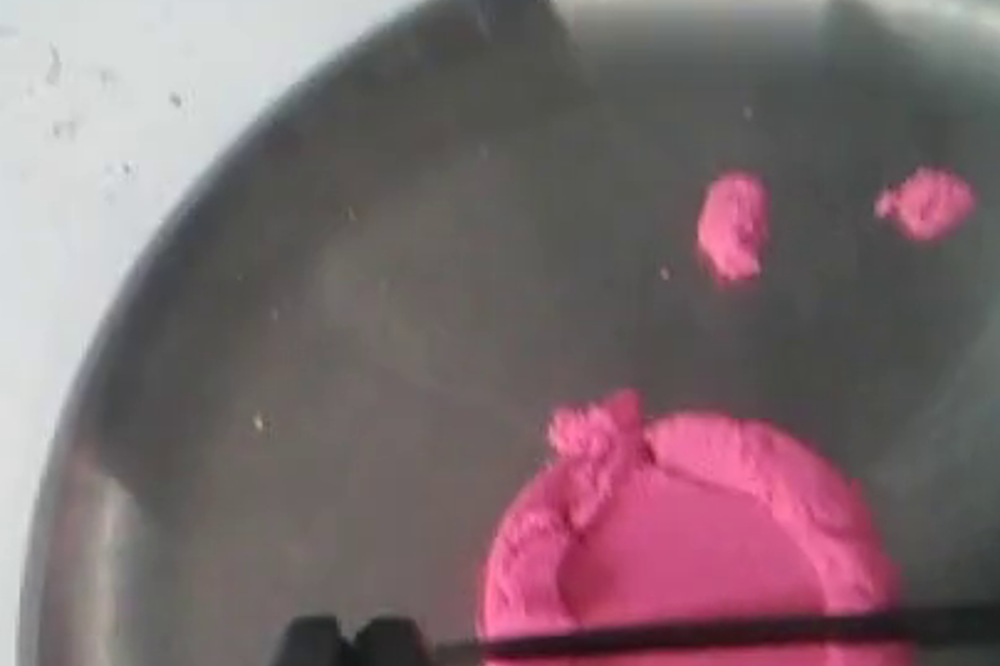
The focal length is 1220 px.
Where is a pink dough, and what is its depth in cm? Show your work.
Position in the image: (736, 216)
Endpoints: (699, 226), (768, 226)
Size in pixels = 768 − 699 = 69 px
Physical size ≈ 1.3 cm
Distance = focal length × physical size ÷ size in pixels = 1220 × 1.3 ÷ 69 = 23.0 cm
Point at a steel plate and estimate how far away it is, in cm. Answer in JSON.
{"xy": [444, 251], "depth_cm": 24.8}
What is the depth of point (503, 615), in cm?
20.6
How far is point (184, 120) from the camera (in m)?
0.287
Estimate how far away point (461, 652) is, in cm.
21.2
